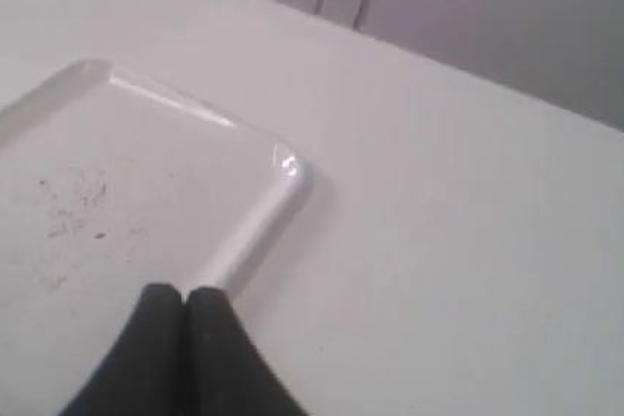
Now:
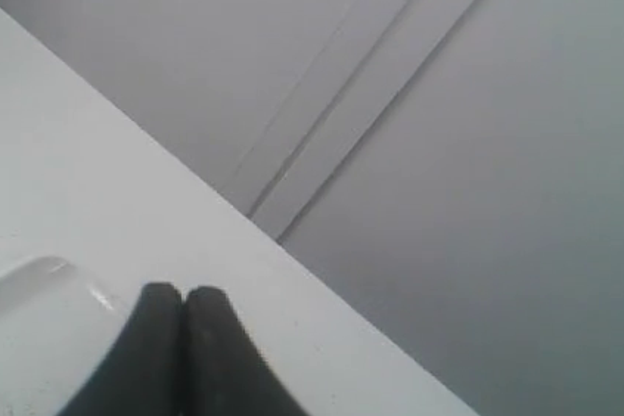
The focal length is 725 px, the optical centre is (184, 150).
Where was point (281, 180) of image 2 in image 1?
[324, 5]
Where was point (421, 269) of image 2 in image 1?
[489, 39]
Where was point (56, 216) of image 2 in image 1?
[84, 32]
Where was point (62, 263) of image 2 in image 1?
[99, 62]
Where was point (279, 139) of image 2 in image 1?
out of view
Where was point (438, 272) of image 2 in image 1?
[508, 35]
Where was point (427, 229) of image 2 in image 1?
out of view
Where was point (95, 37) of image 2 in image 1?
out of view
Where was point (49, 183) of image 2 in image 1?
[70, 9]
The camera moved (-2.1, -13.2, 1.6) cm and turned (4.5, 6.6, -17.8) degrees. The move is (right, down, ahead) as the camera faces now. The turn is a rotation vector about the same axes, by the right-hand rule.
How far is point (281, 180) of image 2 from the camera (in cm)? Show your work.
In image 1: (324, 5)
Lens distortion: small
Without the rotation = (324, 5) rotated by (-4.5, -6.6, 17.8) degrees = (267, 100)
Shift in y = 100 - 180 = -80 px
Pixels from centre = 100 - 150 = -50 px
Depth = (focal length * move down - pixels from centre * move ahead) / shift = (725 * (-13.2) - (-50) * 1.6) / (-80) = (-9570 - (-80)) / (-80) = -9490 / (-80) = 118.6 cm
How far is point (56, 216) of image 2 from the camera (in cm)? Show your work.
In image 1: (84, 32)
Lens distortion: small
Without the rotation = (84, 32) rotated by (-4.5, -6.6, 17.8) degrees = (33, 49)
Shift in y = 49 - 216 = -167 px
Pixels from centre = 49 - 150 = -101 px
Depth = (focal length * move down - pixels from centre * move ahead) / shift = (725 * (-13.2) - (-101) * 1.6) / (-167) = (-9570 - (-161.6)) / (-167) = -9408.4 / (-167) = 56.3 cm
